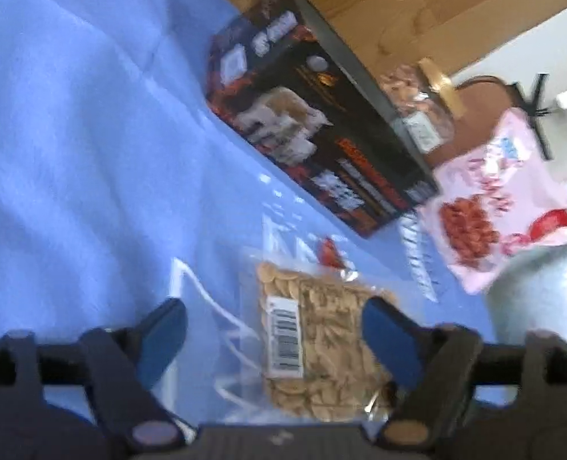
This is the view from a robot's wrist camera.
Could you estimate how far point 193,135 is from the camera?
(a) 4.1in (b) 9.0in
(b) 9.0in
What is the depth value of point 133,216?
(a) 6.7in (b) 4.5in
(a) 6.7in
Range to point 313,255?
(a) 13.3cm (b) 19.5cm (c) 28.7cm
(c) 28.7cm
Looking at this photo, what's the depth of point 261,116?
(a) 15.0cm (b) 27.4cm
(b) 27.4cm
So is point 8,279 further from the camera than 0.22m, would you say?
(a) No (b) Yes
(a) No
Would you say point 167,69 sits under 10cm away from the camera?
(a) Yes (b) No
(b) No
